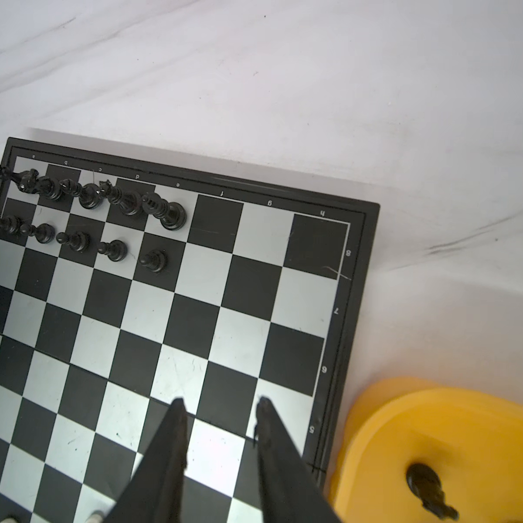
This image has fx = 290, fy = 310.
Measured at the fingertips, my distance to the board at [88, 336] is 0.168 m.
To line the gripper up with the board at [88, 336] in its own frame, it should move 0.099 m to the left and 0.073 m down.
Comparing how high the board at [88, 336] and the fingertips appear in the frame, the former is higher.
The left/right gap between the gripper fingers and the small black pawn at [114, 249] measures 0.074 m to the left.
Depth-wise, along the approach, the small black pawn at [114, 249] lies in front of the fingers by 0.131 m.
